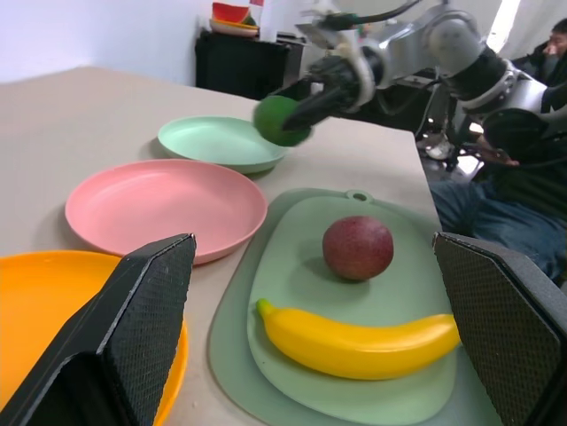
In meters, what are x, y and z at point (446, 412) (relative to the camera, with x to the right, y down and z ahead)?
(0.103, 0.127, 0.220)

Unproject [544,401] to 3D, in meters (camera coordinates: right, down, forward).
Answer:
(0.046, 0.033, 0.061)

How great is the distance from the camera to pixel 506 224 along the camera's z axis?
933 millimetres

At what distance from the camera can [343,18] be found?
35.3 centimetres

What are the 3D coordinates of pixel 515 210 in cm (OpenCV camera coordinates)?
(62.6, -1.0, 94.1)

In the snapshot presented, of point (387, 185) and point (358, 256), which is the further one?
point (387, 185)

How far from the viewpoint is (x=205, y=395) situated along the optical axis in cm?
21.1

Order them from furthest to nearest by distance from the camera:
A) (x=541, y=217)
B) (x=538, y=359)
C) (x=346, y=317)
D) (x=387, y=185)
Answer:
(x=541, y=217) → (x=387, y=185) → (x=346, y=317) → (x=538, y=359)

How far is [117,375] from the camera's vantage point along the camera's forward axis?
59 mm

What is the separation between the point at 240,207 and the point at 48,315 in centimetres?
20.4

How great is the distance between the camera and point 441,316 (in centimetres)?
26.0

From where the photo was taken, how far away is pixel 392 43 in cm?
36.8

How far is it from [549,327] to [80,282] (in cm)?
28.9

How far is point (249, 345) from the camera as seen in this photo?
0.24 m

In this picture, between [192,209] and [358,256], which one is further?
[192,209]

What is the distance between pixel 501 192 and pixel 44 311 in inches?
41.89

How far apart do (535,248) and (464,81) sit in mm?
713

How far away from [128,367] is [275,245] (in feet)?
0.93

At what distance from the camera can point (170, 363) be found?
8.1 centimetres

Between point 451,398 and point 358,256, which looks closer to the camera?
point 451,398

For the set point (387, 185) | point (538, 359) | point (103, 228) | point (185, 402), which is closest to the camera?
point (538, 359)

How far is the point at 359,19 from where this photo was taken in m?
0.36

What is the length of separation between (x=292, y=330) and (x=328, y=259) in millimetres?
92
